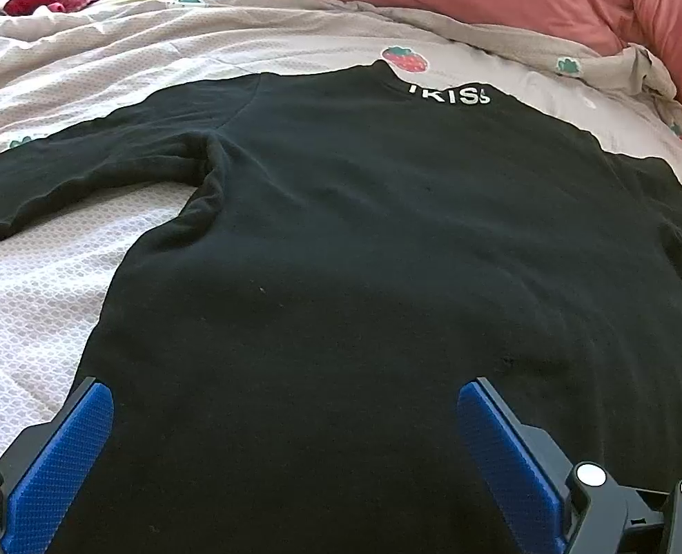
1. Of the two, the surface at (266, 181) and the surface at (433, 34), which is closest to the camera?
The surface at (266, 181)
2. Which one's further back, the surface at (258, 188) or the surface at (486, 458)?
The surface at (258, 188)
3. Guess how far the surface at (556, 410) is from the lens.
17.9 cm
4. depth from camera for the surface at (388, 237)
24.3 cm
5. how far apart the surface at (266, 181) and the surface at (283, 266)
7.8 cm
